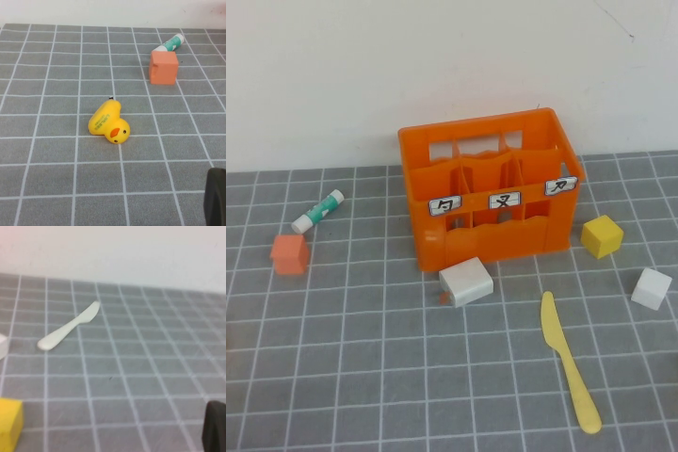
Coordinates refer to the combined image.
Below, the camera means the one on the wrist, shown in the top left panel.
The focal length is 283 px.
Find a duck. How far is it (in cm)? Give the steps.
Position in the image: (109, 124)
Opposite edges: (94, 113), (130, 128)
Size in pixels = sqrt((130 - 94)**2 + (128 - 113)**2) = 39 px
Actual size ~ 4.6 cm
Distance = focal length * actual size / size in pixels = 283 * 4.6 / 39 = 33.4 cm
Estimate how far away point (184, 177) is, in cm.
30.5
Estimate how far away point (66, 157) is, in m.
0.319
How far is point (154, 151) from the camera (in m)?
0.331
